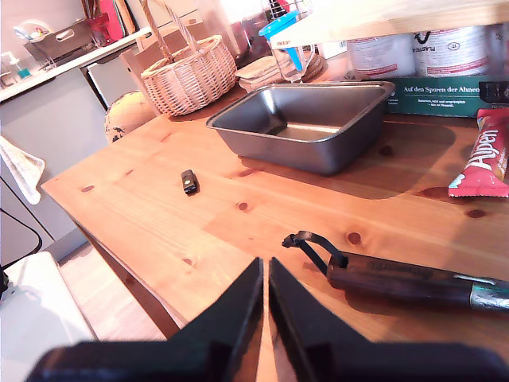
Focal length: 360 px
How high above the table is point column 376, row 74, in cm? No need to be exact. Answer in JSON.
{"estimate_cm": 6}

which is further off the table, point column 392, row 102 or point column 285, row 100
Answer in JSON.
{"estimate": "point column 285, row 100"}

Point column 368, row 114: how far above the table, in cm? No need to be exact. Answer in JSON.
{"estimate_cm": 6}

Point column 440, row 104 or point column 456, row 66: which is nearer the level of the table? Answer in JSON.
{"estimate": "point column 440, row 104"}

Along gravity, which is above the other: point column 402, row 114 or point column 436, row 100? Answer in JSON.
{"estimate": "point column 436, row 100"}

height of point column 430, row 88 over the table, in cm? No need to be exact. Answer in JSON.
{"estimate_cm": 4}

